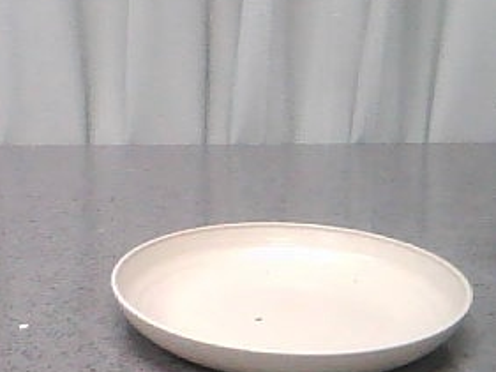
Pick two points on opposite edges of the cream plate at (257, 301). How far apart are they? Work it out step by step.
Actual span ≈ 18.4 cm
Edges: (119, 301), (470, 301)
Apparent span = 470 − 119 = 351 px
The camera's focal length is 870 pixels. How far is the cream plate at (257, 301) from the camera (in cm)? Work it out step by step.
Depth = focal length × actual span / apparent span = 870 × 18.4 / 351 = 45.6 cm
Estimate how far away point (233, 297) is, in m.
0.51
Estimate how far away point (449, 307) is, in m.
0.46
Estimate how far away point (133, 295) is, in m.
0.49
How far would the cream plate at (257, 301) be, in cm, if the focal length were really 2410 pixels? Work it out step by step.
Depth = focal length × actual span / apparent span = 2410 × 18.4 / 351 = 126.3 cm
